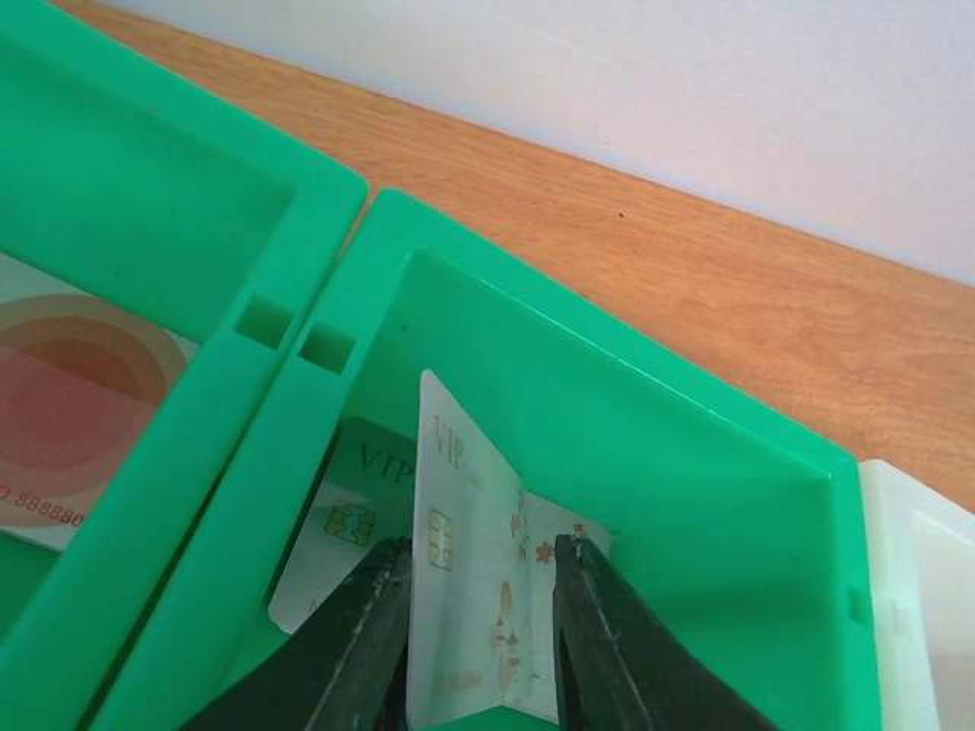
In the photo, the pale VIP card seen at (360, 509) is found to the left of the gripper.
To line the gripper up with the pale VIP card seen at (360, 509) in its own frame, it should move 3 cm to the left and 3 cm down.
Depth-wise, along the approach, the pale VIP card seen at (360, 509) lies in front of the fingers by 5 cm.
